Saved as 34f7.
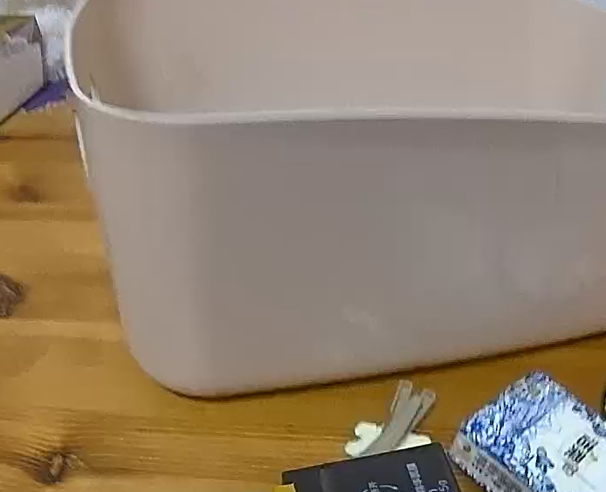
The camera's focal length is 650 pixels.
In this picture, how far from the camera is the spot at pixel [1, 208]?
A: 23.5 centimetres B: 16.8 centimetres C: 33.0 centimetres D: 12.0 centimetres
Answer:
C: 33.0 centimetres
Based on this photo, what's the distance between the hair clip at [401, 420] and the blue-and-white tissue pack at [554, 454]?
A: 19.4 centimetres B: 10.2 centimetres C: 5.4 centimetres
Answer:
C: 5.4 centimetres
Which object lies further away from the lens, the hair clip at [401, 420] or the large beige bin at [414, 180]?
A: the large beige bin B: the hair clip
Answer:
B: the hair clip
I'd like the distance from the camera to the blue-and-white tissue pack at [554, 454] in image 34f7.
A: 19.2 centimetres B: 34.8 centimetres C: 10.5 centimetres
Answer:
A: 19.2 centimetres
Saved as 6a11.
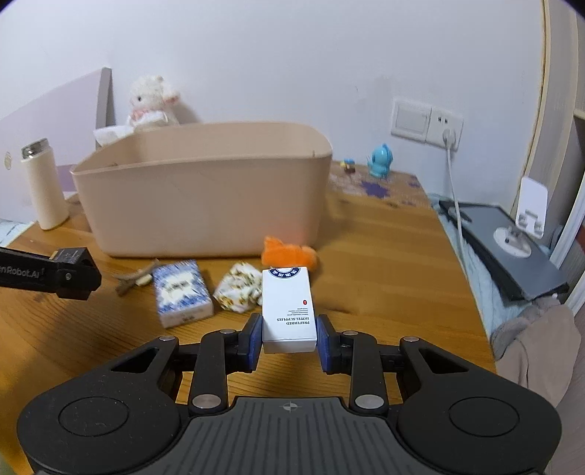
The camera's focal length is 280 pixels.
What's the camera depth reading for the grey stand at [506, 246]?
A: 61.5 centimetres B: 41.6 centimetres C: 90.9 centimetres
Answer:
B: 41.6 centimetres
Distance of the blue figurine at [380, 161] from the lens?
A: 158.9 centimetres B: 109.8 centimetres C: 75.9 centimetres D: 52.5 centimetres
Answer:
D: 52.5 centimetres
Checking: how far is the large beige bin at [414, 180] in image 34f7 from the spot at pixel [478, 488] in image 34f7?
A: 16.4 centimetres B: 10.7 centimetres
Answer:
B: 10.7 centimetres
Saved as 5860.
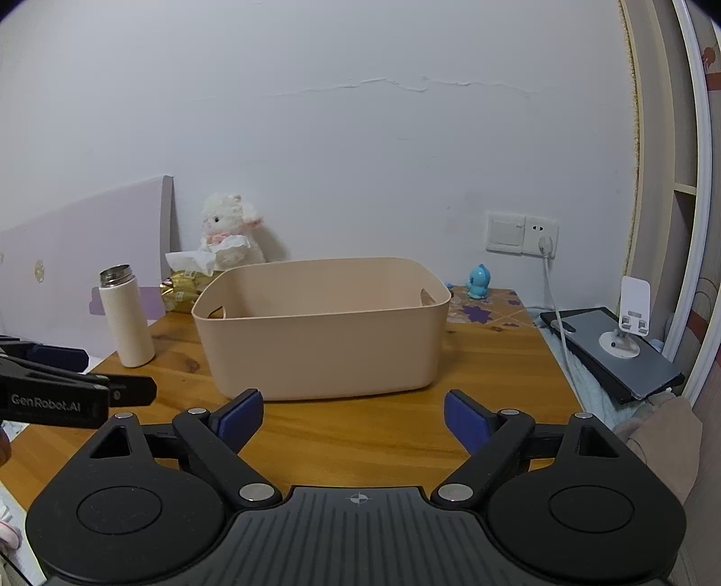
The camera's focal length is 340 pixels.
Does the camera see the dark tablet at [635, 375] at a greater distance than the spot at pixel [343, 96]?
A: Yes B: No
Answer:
B: No
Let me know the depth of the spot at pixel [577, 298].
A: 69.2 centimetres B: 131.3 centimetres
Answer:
A: 69.2 centimetres
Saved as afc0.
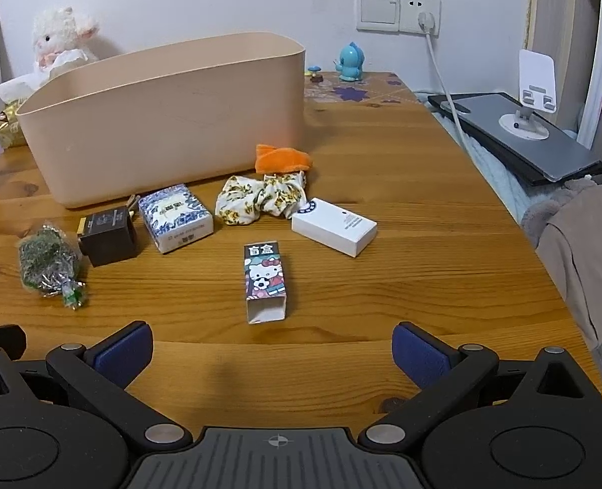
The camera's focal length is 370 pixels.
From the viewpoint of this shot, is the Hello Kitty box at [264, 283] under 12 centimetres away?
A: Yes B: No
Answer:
B: No
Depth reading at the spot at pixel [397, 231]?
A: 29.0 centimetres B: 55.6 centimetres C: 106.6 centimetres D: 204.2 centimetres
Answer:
A: 29.0 centimetres
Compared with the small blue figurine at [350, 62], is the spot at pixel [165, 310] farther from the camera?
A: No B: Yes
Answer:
A: No
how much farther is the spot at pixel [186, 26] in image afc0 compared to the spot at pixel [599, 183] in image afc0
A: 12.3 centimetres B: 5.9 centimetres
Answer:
A: 12.3 centimetres
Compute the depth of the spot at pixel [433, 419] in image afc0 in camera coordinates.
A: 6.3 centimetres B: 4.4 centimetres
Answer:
A: 6.3 centimetres
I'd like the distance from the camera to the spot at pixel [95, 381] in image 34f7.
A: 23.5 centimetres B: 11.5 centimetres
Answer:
A: 23.5 centimetres
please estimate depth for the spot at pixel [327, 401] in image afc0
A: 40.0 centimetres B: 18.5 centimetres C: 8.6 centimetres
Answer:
B: 18.5 centimetres
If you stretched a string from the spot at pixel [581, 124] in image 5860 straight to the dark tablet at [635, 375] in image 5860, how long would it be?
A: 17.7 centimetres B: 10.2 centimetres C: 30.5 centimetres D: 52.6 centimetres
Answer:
D: 52.6 centimetres
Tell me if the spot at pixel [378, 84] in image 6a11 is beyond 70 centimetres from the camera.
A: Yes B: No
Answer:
B: No
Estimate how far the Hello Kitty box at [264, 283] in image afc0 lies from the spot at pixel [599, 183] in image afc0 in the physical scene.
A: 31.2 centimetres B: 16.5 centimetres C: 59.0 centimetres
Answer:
C: 59.0 centimetres
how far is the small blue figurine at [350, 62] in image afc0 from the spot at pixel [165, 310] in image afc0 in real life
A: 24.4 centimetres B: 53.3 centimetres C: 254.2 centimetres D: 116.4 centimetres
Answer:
B: 53.3 centimetres
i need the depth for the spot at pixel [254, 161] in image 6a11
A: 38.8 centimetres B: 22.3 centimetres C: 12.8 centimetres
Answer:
B: 22.3 centimetres
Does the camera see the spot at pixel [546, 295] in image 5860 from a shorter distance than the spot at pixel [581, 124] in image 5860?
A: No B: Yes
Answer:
A: No
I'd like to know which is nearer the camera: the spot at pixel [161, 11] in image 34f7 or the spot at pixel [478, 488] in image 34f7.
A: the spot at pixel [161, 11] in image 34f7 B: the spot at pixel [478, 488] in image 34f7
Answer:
B: the spot at pixel [478, 488] in image 34f7
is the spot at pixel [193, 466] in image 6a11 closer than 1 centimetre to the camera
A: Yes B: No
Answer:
B: No
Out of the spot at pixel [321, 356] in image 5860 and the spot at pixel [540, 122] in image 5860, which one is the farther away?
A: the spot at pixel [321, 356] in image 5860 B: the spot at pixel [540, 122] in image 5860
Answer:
B: the spot at pixel [540, 122] in image 5860
